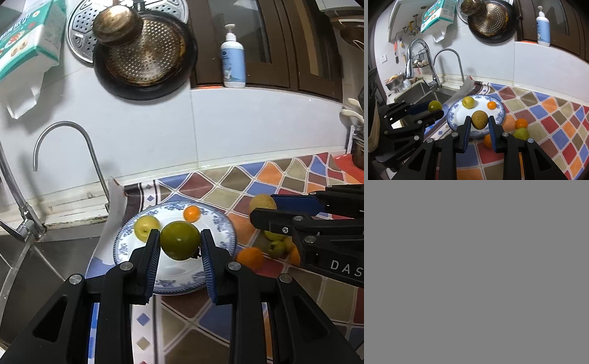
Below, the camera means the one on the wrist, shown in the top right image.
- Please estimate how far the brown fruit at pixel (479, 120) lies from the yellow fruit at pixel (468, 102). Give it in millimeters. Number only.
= 212
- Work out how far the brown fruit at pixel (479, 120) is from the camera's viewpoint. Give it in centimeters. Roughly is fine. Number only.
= 11
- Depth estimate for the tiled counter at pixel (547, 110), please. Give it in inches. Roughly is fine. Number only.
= 11
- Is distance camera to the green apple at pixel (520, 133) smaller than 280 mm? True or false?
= True
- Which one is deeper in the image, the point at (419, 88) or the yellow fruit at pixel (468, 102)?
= point at (419, 88)
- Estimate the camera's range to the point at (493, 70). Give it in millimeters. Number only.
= 402
